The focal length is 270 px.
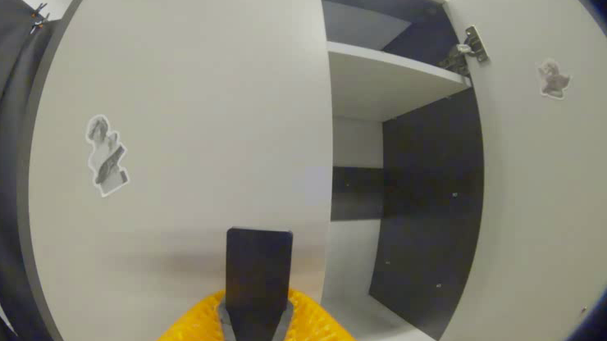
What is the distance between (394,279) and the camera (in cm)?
45.3

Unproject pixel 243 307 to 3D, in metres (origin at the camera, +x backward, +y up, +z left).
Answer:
(-0.117, -0.082, 0.028)

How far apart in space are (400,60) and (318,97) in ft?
0.437

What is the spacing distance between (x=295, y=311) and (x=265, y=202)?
96mm

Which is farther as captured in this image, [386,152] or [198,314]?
[386,152]

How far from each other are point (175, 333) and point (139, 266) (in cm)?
10.7

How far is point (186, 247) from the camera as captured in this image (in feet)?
0.571

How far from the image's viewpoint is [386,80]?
308mm

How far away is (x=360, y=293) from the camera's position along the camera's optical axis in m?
0.530

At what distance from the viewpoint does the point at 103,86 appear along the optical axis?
158 mm

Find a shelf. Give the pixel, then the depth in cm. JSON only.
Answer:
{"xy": [393, 82], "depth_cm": 31.1}

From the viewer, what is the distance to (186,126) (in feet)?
0.584

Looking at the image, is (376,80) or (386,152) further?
(386,152)

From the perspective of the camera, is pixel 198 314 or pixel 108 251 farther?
pixel 108 251

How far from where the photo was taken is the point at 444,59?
1.019 ft

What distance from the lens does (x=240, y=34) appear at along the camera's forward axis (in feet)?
0.628

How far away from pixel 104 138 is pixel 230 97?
0.352 feet

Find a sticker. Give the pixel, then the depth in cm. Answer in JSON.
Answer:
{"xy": [106, 156], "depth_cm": 15.8}

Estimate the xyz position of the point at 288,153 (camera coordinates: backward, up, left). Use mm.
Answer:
(-197, 14, 11)
